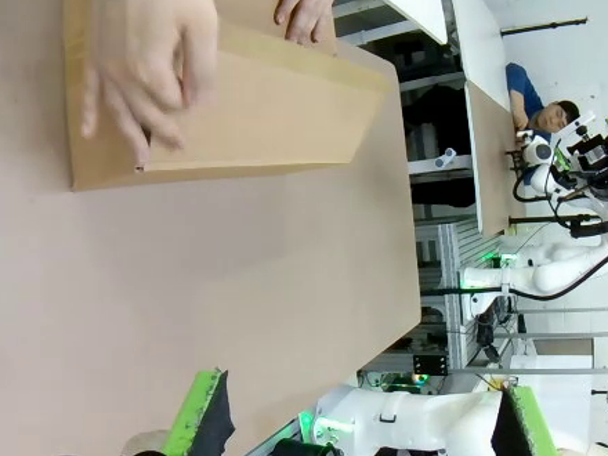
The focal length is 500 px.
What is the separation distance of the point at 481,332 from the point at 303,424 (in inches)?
51.39

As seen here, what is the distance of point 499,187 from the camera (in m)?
2.074

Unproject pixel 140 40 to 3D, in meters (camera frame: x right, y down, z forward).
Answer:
(-0.109, -0.125, 0.307)

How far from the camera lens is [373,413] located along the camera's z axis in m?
0.895

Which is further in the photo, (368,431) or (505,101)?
(505,101)

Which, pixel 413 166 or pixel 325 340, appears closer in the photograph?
pixel 325 340

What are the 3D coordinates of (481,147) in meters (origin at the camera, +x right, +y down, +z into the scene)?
(0.687, -0.323, 1.858)

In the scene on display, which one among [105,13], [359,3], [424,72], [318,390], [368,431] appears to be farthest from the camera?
[424,72]

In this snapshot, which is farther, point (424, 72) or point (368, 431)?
point (424, 72)

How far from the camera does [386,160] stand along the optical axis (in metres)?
1.014

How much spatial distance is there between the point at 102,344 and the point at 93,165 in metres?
0.169

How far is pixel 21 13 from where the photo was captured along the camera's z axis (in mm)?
386

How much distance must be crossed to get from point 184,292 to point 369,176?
50.6 centimetres

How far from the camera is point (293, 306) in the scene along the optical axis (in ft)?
2.327

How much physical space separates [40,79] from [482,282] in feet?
5.756

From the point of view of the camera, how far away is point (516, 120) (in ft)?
8.475

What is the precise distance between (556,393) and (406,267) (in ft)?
3.885

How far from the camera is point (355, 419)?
0.900 m

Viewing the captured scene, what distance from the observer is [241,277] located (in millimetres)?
622

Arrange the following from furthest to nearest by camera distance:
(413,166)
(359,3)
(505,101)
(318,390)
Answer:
(505,101) → (413,166) → (359,3) → (318,390)

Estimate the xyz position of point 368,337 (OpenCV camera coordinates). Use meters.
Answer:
(0.116, 0.198, 0.889)

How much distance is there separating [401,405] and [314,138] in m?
0.558

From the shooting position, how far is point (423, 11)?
1360 mm
